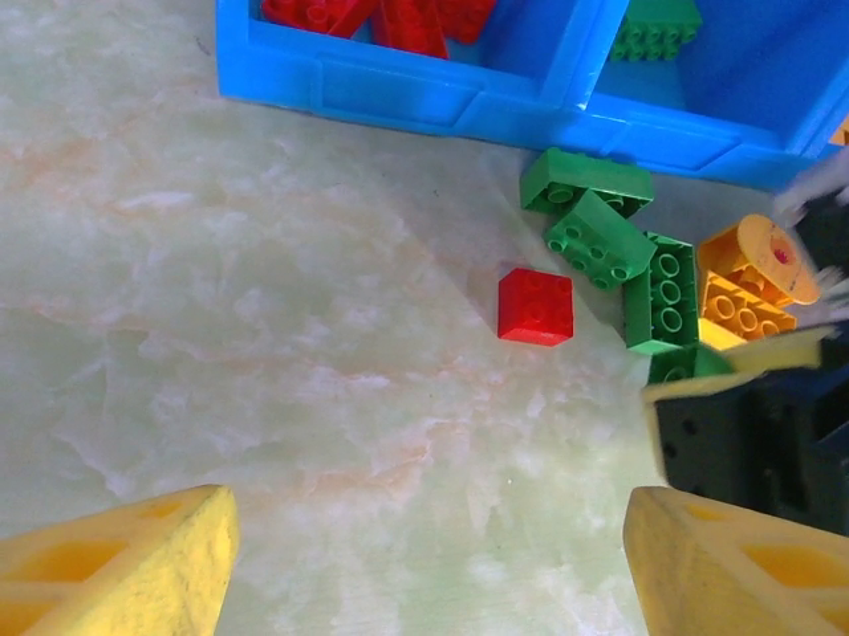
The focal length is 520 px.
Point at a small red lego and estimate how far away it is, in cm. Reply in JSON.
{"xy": [535, 298], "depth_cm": 24.9}
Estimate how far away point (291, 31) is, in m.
0.211
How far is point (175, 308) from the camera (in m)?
0.219
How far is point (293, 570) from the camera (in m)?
0.203
